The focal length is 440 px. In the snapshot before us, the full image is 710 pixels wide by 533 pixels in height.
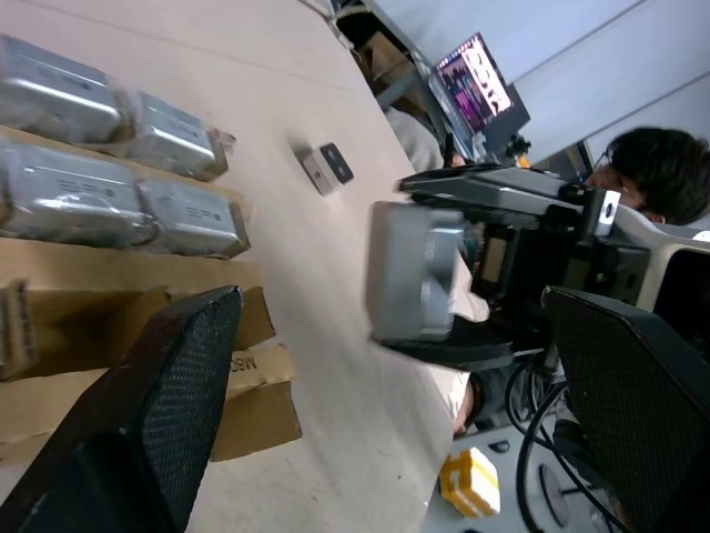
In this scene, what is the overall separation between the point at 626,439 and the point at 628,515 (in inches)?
0.48

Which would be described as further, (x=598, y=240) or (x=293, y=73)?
(x=293, y=73)

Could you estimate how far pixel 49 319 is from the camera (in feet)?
0.51

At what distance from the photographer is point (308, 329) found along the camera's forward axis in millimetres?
295

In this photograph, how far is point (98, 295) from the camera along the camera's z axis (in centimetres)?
15.2

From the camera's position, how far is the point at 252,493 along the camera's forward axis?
20.6cm

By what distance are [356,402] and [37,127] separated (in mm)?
236

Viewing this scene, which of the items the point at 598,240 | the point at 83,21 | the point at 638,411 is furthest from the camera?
the point at 83,21

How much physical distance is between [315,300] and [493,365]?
0.590 feet

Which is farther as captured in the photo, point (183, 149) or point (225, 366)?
point (183, 149)

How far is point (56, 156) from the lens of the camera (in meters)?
0.14

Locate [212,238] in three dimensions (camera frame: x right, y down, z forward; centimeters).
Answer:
(-6.2, -1.4, 19.3)

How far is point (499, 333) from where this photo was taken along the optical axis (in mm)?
163

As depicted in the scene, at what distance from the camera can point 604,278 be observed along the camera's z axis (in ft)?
0.52

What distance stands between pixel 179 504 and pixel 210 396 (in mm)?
19

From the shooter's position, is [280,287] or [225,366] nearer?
[225,366]

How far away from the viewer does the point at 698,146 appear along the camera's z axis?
822 millimetres

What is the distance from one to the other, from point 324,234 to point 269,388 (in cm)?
19.8

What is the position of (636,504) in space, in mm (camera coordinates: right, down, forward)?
(45, 37, 69)

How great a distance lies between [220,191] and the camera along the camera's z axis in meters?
0.22

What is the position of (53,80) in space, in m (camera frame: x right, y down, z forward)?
(-0.111, -0.070, 0.160)

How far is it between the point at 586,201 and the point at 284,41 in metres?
0.43

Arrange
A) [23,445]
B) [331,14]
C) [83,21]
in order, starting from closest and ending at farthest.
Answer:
[23,445] → [83,21] → [331,14]
